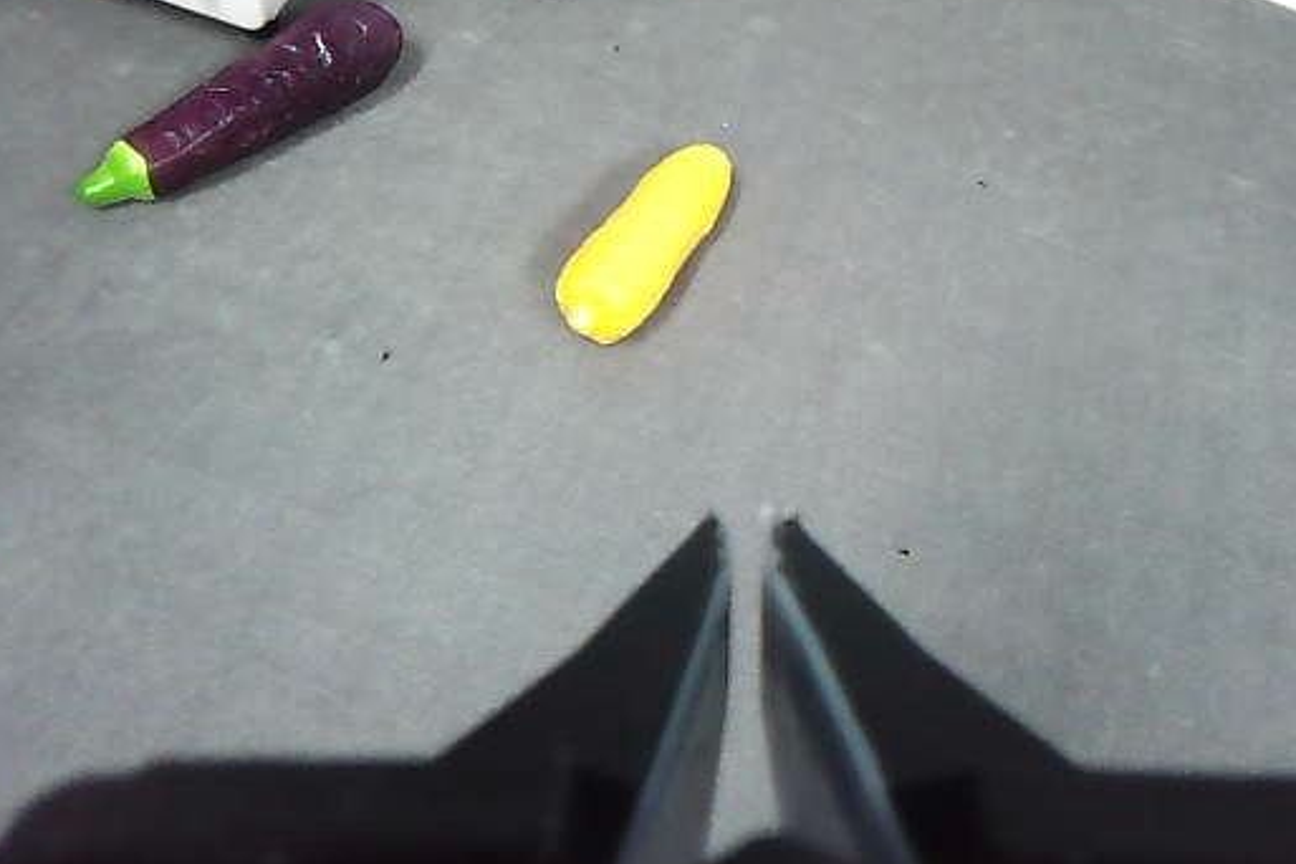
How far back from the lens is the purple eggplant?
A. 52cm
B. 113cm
A
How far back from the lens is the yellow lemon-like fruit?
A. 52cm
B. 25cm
A
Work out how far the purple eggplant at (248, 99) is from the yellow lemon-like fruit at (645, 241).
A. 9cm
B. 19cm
B
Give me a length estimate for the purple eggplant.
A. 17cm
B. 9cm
A
